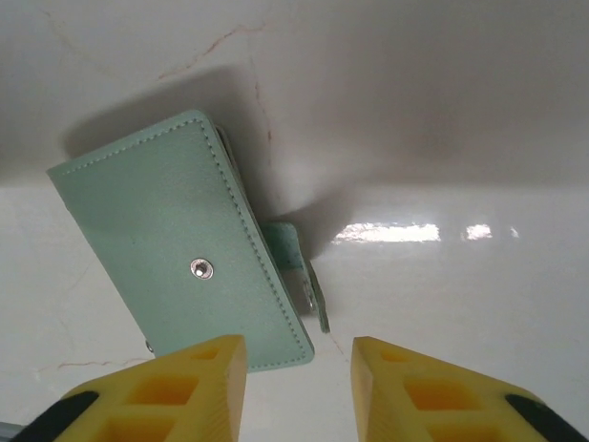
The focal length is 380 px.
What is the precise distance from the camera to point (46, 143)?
6.16 inches

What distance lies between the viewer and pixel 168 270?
0.145m

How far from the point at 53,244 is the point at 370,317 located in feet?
0.505

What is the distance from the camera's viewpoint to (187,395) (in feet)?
0.236

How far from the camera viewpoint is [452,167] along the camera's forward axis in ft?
0.407

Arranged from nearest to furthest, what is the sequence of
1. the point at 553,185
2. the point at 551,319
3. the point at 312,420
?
the point at 553,185, the point at 551,319, the point at 312,420

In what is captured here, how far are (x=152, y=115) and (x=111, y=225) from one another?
0.147ft

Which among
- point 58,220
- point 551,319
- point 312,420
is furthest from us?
point 312,420

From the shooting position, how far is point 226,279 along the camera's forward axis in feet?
0.456

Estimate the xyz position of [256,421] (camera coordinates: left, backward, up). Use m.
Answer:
(0.021, -0.205, -0.110)

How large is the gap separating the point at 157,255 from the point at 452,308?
11.7cm

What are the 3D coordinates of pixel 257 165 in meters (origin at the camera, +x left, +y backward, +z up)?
(0.014, -0.140, 0.021)

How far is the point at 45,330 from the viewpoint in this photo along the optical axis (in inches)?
8.40

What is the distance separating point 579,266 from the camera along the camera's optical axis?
128mm

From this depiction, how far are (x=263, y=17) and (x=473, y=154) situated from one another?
0.080 metres

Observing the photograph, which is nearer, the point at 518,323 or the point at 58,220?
the point at 518,323

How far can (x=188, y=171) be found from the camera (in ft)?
0.407

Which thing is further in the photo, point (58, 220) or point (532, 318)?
point (58, 220)

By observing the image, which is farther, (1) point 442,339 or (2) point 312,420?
(2) point 312,420

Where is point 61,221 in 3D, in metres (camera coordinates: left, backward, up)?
(0.109, -0.174, 0.000)

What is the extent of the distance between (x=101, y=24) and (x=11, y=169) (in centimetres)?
8.4

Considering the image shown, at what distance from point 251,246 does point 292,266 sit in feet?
0.088

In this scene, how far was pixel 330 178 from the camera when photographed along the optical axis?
135 mm
